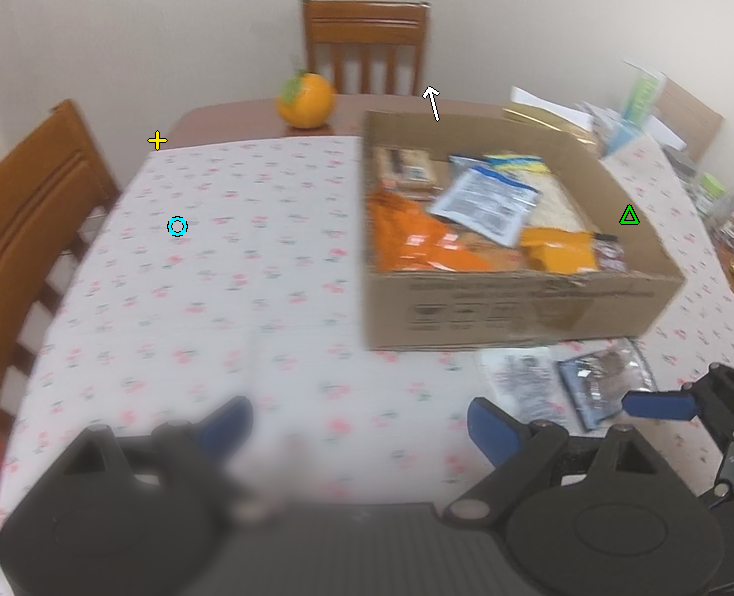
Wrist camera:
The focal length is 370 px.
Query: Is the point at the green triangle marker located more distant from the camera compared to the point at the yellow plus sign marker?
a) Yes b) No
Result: b
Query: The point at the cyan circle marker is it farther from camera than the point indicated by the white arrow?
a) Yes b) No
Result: b
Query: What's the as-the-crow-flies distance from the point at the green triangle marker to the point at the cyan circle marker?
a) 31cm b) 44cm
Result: b
